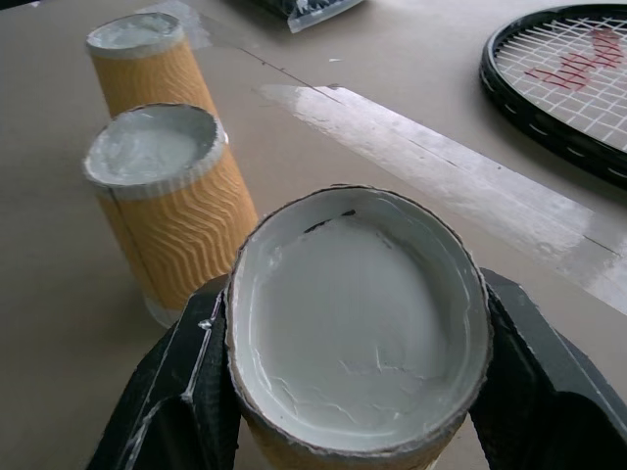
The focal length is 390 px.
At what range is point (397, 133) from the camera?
0.265 m

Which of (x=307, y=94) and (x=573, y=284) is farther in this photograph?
(x=307, y=94)

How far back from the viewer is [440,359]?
0.070 metres

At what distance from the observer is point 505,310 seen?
70 millimetres

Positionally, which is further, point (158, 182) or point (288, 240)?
point (158, 182)

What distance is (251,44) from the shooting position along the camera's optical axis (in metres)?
0.367

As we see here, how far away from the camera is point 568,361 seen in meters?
0.060

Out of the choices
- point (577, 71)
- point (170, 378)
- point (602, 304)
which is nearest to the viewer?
point (170, 378)

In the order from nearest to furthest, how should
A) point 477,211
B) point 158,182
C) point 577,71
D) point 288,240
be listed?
point 288,240
point 158,182
point 477,211
point 577,71

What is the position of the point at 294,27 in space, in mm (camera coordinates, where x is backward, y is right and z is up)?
(-360, -14, 195)

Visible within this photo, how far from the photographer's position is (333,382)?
0.230 feet

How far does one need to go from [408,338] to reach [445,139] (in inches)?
8.50

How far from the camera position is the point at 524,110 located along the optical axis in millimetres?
248

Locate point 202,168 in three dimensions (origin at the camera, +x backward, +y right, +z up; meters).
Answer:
(-0.135, -0.037, 0.023)

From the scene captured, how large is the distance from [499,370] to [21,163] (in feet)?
1.053

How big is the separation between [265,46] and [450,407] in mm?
369

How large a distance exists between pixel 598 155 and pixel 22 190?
35.7cm

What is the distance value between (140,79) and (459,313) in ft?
0.649

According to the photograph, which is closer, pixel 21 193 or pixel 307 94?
pixel 21 193

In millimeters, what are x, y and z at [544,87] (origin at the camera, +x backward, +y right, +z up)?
(-273, 168, 106)

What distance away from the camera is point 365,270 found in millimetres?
79

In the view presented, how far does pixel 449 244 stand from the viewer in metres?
0.076

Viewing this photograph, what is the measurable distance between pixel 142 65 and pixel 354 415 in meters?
0.200
